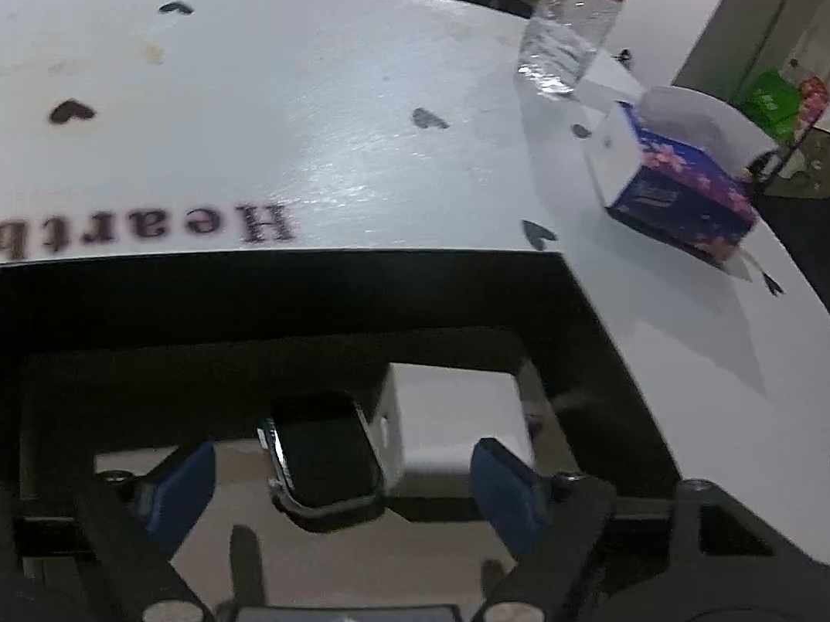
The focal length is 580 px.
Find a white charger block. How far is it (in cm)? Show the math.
Position in the image: (432, 414)
Edges: (369, 430), (527, 430)
Apparent span = 527 - 369 = 158 px
Actual span ~ 5.7 cm
Depth = focal length * actual span / apparent span = 580 * 5.7 / 158 = 20.9 cm
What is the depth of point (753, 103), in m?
1.41
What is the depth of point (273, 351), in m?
0.20
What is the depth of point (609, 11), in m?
0.41
